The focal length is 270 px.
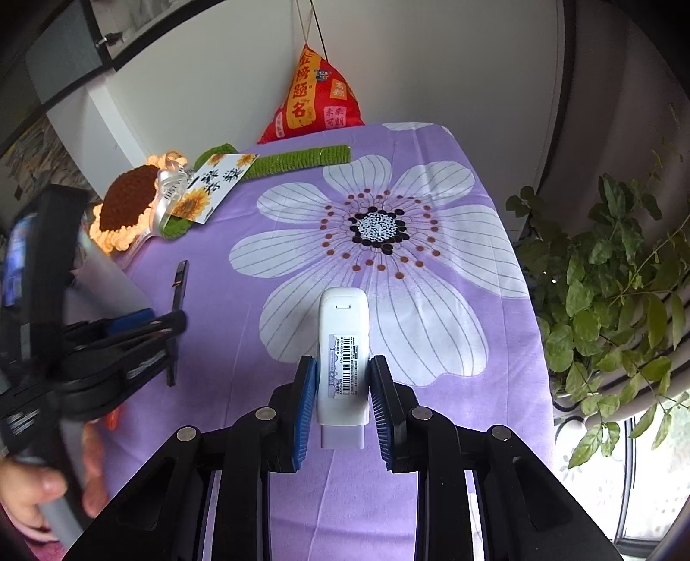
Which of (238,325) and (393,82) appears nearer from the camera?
(238,325)

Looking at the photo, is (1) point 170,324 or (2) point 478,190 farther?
(2) point 478,190

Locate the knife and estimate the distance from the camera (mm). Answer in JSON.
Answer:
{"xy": [180, 281], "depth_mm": 223}

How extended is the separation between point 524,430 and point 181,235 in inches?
14.26

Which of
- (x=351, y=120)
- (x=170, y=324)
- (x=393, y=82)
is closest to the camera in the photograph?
(x=170, y=324)

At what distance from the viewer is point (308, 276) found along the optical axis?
19.9 centimetres

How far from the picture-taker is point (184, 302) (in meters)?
0.21

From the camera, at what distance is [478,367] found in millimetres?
140

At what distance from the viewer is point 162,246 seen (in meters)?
0.27

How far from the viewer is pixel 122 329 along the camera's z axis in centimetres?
14.6

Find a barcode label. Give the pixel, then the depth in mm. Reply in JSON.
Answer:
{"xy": [343, 340], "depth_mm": 118}

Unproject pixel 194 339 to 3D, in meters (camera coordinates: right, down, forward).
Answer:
(-0.119, 0.036, 0.188)

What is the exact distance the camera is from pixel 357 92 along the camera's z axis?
430mm

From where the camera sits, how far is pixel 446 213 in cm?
20.7

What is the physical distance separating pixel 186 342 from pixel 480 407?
217mm

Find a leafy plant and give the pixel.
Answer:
(604, 281)

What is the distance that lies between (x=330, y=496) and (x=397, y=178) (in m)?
0.27

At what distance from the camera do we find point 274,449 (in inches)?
2.69

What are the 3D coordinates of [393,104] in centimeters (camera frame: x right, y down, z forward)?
(10.7, -40.1, 44.9)

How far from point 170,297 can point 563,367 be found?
1.787 feet
